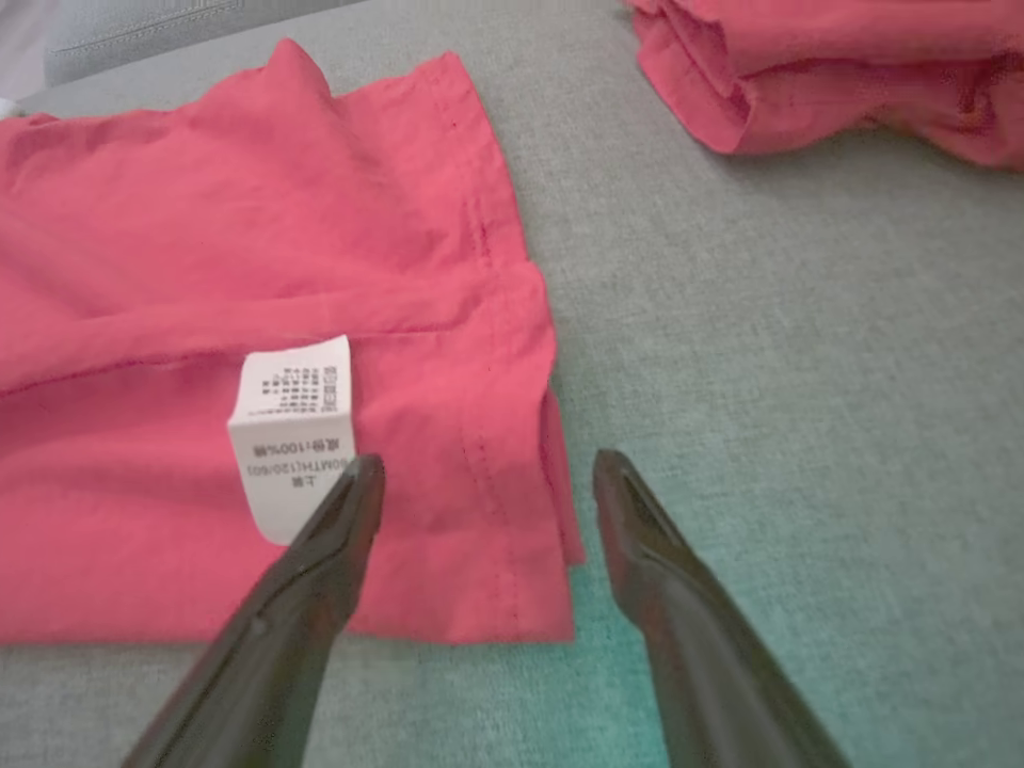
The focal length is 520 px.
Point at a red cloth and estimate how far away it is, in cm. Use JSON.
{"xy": [54, 268], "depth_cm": 17.9}
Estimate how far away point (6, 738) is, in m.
0.124
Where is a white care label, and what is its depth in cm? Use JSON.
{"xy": [291, 433], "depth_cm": 11.2}
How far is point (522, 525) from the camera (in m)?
0.115
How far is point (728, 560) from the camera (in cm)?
12.4
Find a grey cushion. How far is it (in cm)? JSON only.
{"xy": [860, 313], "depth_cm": 14.8}
